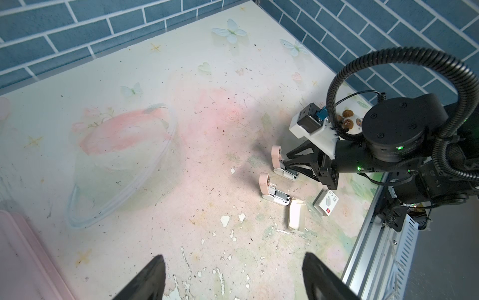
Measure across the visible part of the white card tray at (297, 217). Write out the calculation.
Actual size ≈ 6.8 cm
Opposite edges: (296, 232), (298, 199)
Size in pixels = √((298 − 296)² + (232 − 199)²) = 33 px
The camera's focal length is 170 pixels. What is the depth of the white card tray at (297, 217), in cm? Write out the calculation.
Depth = focal length × actual size / size in pixels = 170 × 6.8 / 33 = 35.0 cm
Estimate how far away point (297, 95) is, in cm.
51.4
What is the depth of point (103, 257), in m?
0.269
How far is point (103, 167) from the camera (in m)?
0.316
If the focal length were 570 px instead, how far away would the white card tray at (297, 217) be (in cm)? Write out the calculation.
Depth = focal length × actual size / size in pixels = 570 × 6.8 / 33 = 117.5 cm
